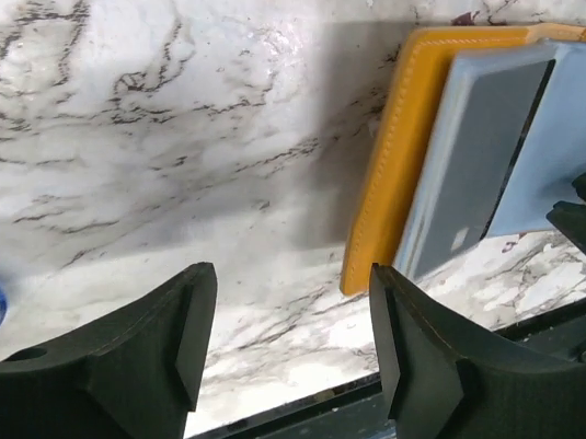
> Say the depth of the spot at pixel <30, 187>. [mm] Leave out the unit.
134
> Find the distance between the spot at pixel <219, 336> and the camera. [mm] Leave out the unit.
203
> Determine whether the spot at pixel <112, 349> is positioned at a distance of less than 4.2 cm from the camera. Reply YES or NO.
NO
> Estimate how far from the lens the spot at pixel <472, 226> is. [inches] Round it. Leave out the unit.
7
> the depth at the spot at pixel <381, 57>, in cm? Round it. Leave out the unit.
15
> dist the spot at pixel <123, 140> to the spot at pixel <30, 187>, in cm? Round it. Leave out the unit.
3
